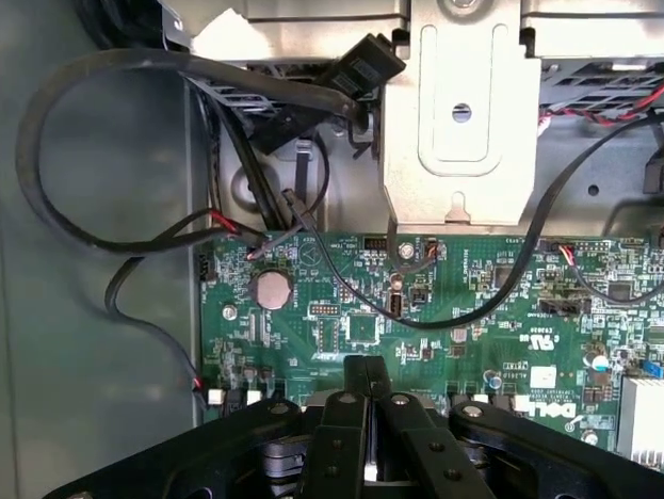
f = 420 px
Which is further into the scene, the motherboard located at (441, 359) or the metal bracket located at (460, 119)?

Farther: the motherboard

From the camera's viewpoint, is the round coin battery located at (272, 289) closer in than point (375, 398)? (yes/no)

no

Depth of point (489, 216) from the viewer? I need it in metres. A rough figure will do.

The depth is 0.14 metres.

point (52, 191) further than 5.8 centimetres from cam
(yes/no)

yes

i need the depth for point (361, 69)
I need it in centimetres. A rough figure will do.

It's about 13 centimetres away.

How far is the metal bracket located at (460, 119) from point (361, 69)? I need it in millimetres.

Looks like 35 millimetres.

